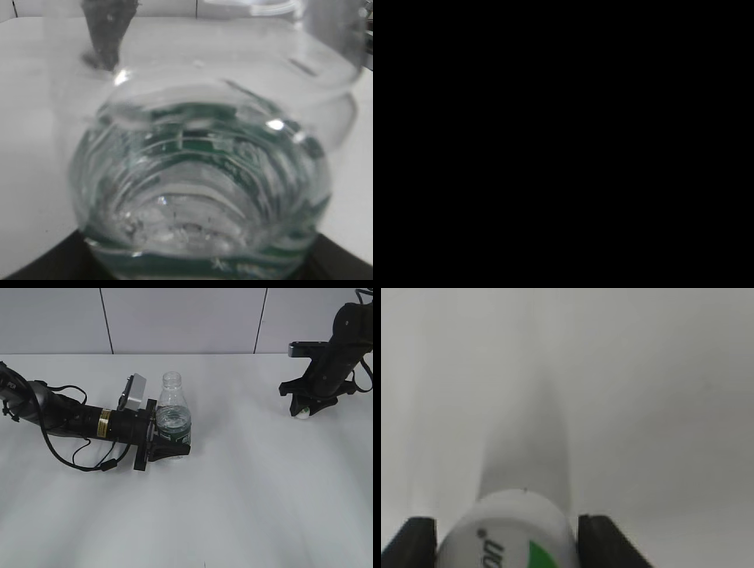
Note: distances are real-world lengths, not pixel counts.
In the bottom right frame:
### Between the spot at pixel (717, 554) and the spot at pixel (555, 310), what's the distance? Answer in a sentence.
The direct distance between the spot at pixel (717, 554) and the spot at pixel (555, 310) works out to 7.2 centimetres.

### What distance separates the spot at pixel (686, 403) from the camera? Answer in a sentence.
As far as I can tell, the spot at pixel (686, 403) is 13.2 centimetres from the camera.

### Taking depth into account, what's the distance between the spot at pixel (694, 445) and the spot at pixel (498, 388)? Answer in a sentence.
The direct distance between the spot at pixel (694, 445) and the spot at pixel (498, 388) works out to 4.8 centimetres.

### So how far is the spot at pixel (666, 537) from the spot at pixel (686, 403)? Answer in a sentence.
Going straight from the spot at pixel (666, 537) to the spot at pixel (686, 403) covers 3.4 centimetres.

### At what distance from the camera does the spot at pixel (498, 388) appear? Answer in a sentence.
In this image, the depth of the spot at pixel (498, 388) is roughly 13.1 centimetres.

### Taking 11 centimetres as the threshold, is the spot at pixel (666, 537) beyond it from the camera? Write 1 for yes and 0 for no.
1

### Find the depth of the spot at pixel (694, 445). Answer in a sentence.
The range from the camera to the spot at pixel (694, 445) is 13.6 centimetres.

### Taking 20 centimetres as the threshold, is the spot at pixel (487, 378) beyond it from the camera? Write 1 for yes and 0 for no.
0

